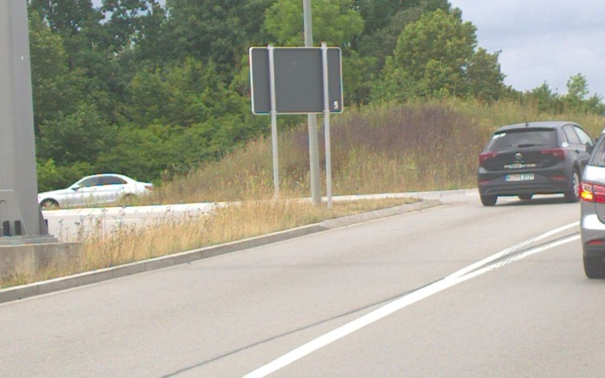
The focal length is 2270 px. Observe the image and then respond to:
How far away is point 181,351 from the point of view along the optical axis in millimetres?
16465

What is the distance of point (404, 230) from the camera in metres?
32.9

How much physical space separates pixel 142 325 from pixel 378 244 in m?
11.0

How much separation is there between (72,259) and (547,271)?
5.07 meters

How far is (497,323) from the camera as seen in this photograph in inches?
729

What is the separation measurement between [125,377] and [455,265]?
35.6 feet

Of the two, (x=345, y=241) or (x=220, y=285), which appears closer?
(x=220, y=285)

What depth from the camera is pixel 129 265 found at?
24.3 m

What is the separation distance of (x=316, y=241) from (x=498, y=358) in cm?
1493

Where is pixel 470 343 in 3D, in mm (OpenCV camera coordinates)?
(1247, 1132, 16802)

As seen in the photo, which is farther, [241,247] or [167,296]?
[241,247]

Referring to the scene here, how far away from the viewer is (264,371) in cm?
1506

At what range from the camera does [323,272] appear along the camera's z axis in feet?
80.4

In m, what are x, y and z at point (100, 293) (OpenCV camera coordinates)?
(-1.95, 1.01, 21.96)

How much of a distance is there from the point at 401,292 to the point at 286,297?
1.12 m

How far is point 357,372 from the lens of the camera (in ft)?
49.4

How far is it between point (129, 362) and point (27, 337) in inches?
77.9

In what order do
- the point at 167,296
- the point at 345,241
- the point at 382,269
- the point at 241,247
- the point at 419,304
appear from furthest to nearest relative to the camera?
the point at 345,241, the point at 241,247, the point at 382,269, the point at 167,296, the point at 419,304

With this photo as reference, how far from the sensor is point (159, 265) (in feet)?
81.9

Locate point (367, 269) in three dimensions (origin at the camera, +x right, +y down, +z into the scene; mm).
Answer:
(717, 876, 24854)

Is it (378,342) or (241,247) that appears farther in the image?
(241,247)

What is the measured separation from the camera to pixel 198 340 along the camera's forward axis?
1730 centimetres

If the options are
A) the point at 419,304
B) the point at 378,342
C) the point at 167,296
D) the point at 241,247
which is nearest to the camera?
the point at 378,342
